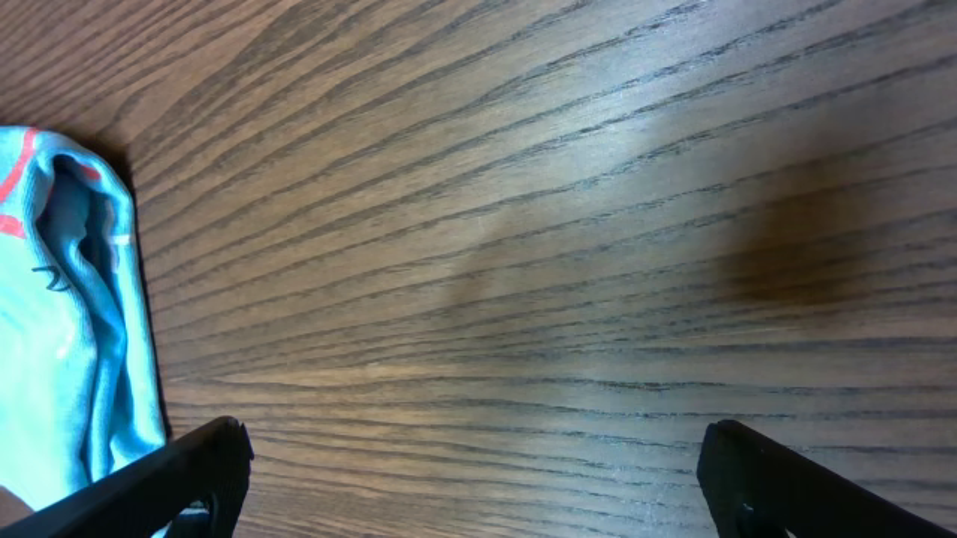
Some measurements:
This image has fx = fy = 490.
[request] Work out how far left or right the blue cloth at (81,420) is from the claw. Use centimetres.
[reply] 18 centimetres to the left
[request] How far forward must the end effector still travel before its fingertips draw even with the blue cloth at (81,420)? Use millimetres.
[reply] 93 millimetres
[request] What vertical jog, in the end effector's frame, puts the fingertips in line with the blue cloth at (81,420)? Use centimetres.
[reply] 8 centimetres down
